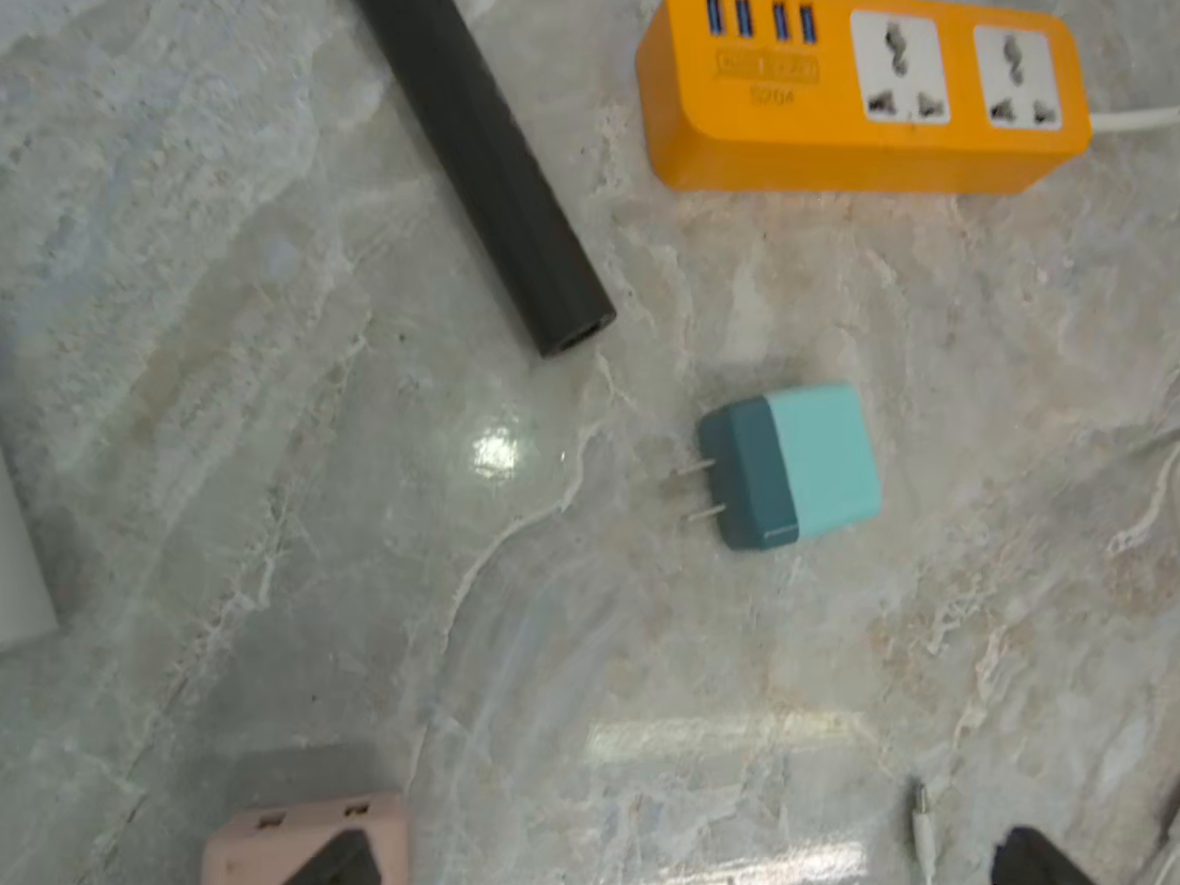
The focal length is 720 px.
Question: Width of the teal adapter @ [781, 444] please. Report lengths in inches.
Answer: 1.9 in

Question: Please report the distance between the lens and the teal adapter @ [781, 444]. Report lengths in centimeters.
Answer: 20.6 cm

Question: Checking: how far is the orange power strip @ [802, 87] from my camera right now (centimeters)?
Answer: 22.0 cm

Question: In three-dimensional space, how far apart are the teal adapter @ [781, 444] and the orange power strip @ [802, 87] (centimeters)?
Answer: 10.4 cm

